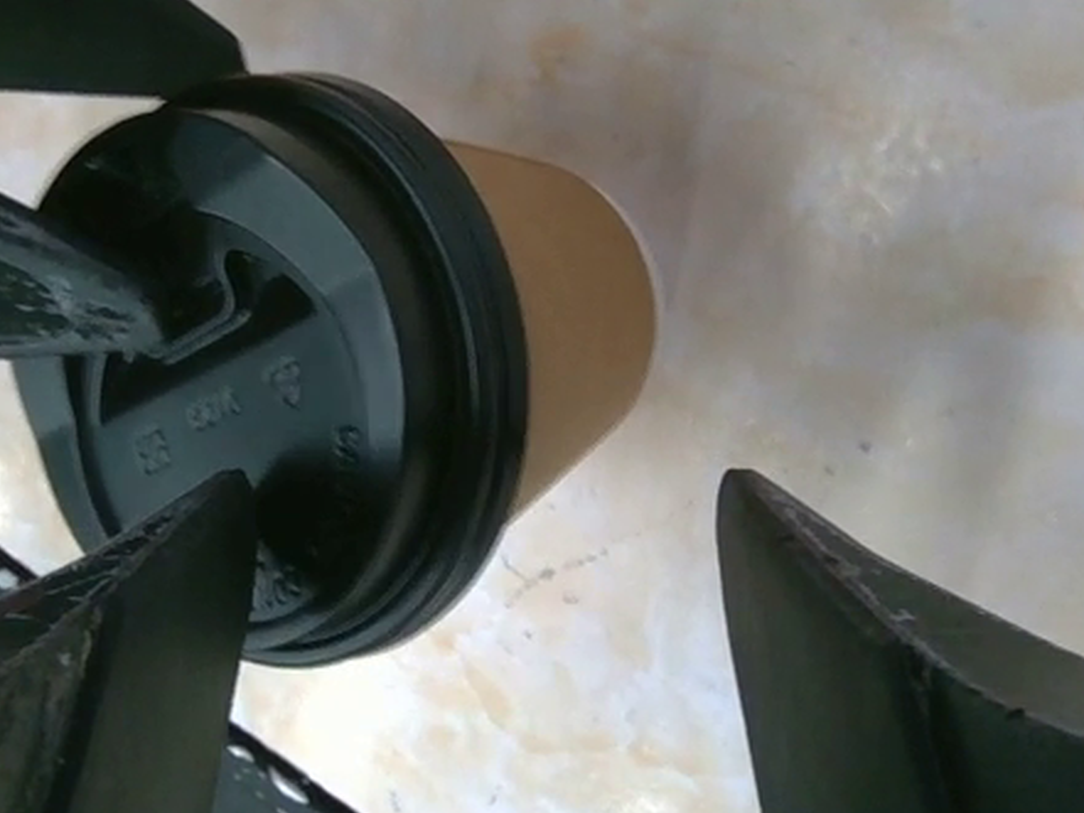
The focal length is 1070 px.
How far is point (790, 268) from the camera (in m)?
0.213
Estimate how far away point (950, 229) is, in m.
0.197
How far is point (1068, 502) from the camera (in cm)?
19.4
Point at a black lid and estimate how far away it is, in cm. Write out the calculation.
Pixel: (281, 195)
Opposite edges: (185, 100), (374, 650)
Size in pixels = sqrt((374 - 185)^2 + (650 - 100)^2) = 582 px
Physical size: about 8.0 cm
Distance = focal length * physical size / size in pixels = 1070 * 8.0 / 582 = 14.7 cm
